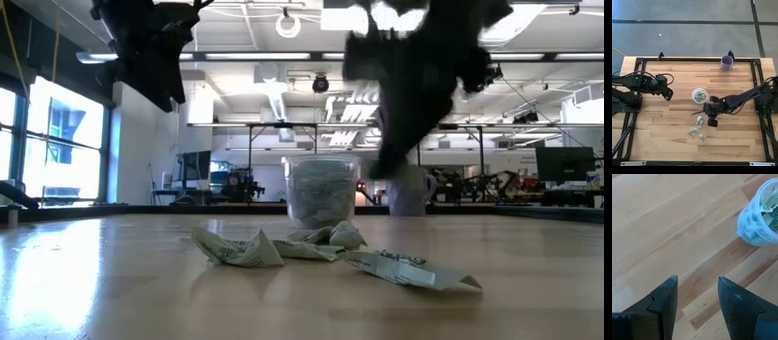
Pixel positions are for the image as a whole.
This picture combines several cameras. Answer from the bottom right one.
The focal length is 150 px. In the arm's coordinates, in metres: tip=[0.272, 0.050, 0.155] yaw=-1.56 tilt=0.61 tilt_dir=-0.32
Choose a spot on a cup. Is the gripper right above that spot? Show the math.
Cup: at (777, 213)
Spot straight below the gripper: (672, 289)
Offset right in the image: about 0.158 m
Offset up in the image: about 0.119 m
Image right, in the arm's axes = (cos(yaw), sin(yaw)) = (cos(-1.56), sin(-1.56)) = (0.011, -1.000)
Image up, in the arm's axes = (-sin(yaw), cos(yaw)) = (1.000, 0.011)
Move = offset right * image right + offset up * image up = 0.158 * (0.011, -1.000) + 0.119 * (1.000, 0.011) = (0.121, -0.157) m
New position = tip + move = (0.272, 0.050) + (0.121, -0.157) = (0.393, -0.107) m
Distance to move = sqrt(0.121^2 + (-0.157)^2) = 0.198 m
Lined up (within 0.02 m)? 0.198 >= 0.02, so no
